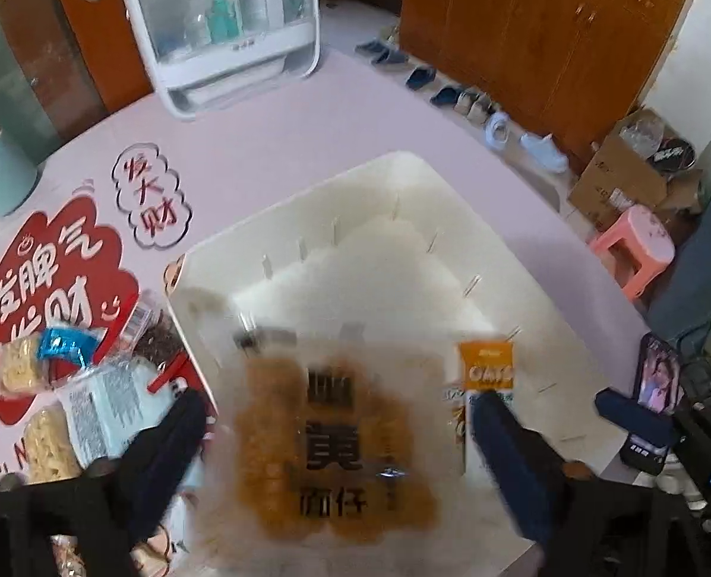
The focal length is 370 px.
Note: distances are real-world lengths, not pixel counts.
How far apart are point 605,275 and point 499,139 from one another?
4.526ft

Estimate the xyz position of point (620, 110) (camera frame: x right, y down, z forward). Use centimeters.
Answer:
(112.6, -75.1, 110.0)

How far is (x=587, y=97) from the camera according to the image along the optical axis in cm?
120.1

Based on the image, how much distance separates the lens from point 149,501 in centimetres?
6.5

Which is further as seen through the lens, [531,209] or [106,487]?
[531,209]

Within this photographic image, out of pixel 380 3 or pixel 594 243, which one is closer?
pixel 594 243

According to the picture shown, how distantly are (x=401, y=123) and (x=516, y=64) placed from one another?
1.448 meters

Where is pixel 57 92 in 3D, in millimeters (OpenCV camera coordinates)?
(-509, -348, 406)

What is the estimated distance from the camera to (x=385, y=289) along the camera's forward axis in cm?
34.7

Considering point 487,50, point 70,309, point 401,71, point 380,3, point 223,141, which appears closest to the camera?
point 70,309

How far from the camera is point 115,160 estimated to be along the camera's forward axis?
0.426 m

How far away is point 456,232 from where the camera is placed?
0.316m

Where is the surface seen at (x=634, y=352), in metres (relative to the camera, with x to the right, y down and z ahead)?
(0.328, 0.072, 0.331)

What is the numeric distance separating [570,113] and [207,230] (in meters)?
1.670

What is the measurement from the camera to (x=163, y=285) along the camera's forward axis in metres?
0.341

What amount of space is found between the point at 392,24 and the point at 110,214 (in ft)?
8.572

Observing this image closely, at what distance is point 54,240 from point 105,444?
303 mm

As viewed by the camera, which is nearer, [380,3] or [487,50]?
[487,50]

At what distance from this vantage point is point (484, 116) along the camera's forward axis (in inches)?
61.78

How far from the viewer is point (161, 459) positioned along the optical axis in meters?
0.074

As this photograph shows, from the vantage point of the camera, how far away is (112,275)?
34.2 centimetres

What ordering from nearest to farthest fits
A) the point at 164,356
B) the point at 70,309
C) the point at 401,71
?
1. the point at 164,356
2. the point at 70,309
3. the point at 401,71

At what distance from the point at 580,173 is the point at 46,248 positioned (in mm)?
1937
